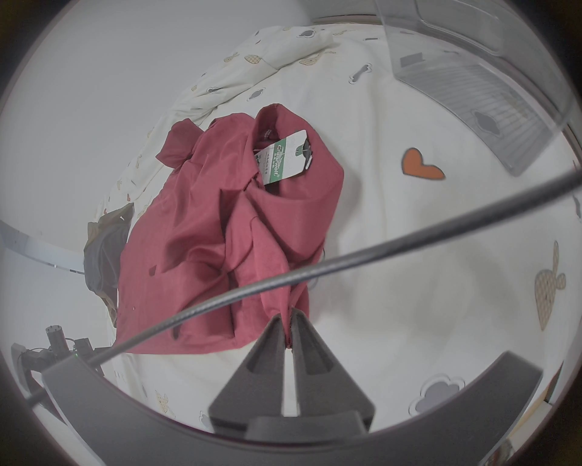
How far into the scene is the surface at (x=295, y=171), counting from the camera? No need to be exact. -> 5 in
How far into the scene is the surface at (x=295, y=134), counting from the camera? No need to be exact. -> 5 in
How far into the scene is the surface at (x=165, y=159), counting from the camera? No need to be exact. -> 11 in
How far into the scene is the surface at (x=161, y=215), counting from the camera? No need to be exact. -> 10 in
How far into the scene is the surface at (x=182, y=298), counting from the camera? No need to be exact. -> 4 in
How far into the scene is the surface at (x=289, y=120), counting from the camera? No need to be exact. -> 6 in
